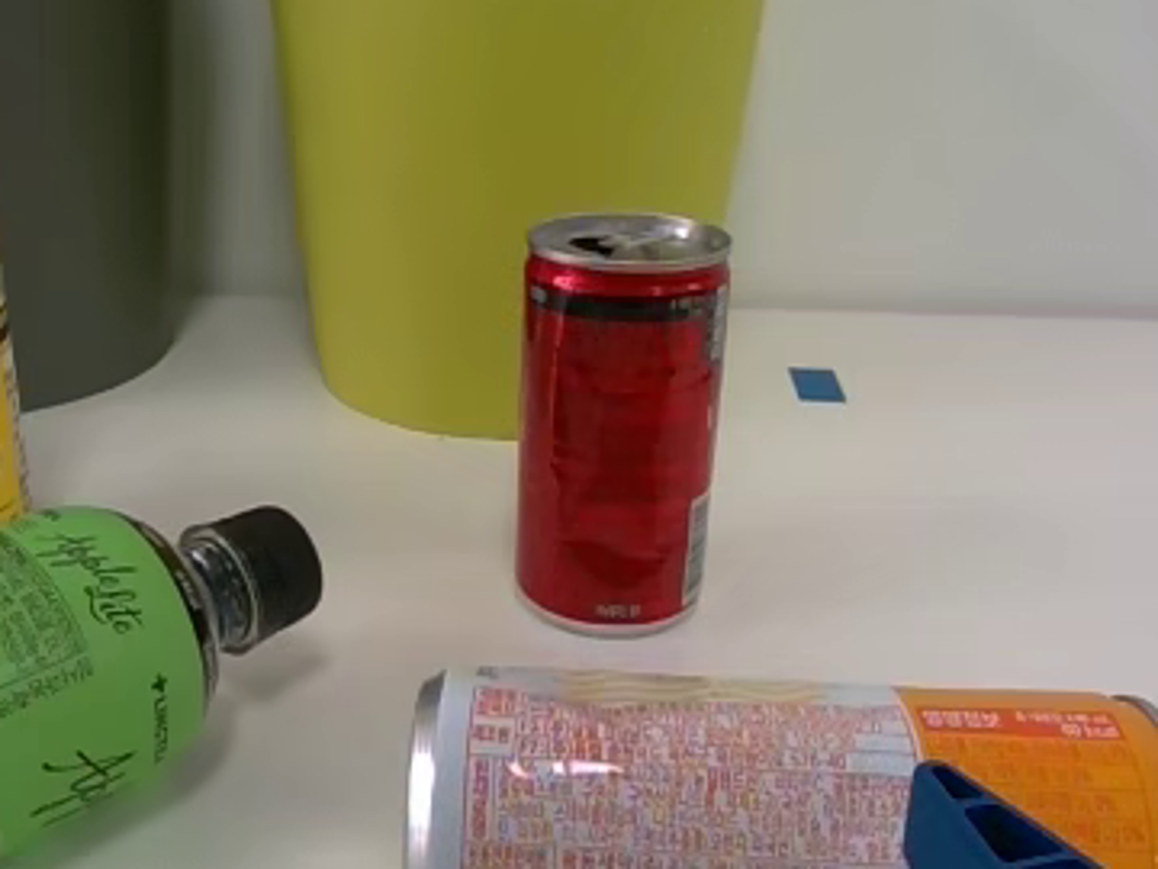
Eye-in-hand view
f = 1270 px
width of the red can located at x=625, y=349 in scene (mm) = 50
the red can located at x=625, y=349 camera range (mm) = 306
the red can located at x=625, y=349 measured length (mm) = 110
the green bottle observed depth (mm) = 239
